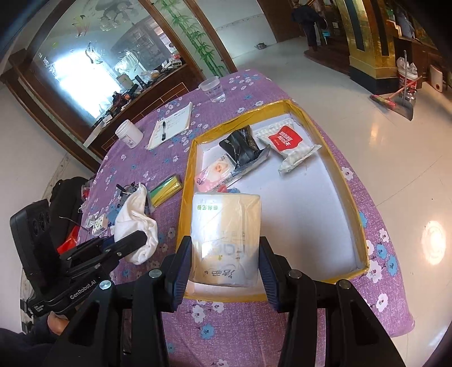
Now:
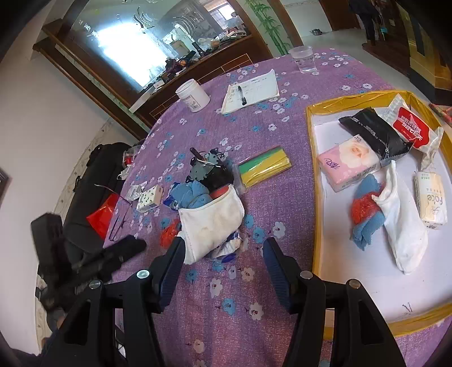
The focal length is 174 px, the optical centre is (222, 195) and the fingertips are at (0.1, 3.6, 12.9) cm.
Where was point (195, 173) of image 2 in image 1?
[122, 201]
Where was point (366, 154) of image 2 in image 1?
[225, 168]
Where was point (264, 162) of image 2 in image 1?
[164, 187]
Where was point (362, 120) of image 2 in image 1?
[231, 141]
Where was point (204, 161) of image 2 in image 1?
[127, 192]
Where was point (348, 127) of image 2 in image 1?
[225, 147]
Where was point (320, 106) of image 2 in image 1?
[203, 136]
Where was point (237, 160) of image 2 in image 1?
[151, 188]
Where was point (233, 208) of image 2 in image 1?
[142, 222]
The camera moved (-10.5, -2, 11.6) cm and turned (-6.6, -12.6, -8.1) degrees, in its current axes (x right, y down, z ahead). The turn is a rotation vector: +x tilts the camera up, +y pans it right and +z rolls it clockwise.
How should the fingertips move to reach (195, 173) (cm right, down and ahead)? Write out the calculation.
In image 1: (122, 201)
Lens distortion: too large to triangulate
Estimated depth: about 28.6 cm
Right of the camera = (x - centre x) * depth / focal length = (195 - 222) * 28.6 / 174 = -4.4 cm
Down from the camera = (y - centre y) * depth / focal length = (173 - 195) * 28.6 / 174 = -3.6 cm
Offset = (right, down, depth) - fingertips = (-4.4, -3.6, 28.6) - (0.1, 3.6, 12.9) = (-4.5, -7.2, 15.7) cm
Between the fingers? no
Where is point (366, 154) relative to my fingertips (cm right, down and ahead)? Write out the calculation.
In image 1: (225, 168)
Lens distortion: too large to triangulate
Estimated depth: about 15.7 cm
Right of the camera: about 18.0 cm
Down from the camera: about -5.1 cm
Offset = (right, down, depth) - fingertips = (18.0, -5.1, 15.7) - (0.1, 3.6, 12.9) = (17.9, -8.7, 2.8) cm
Between the fingers? no
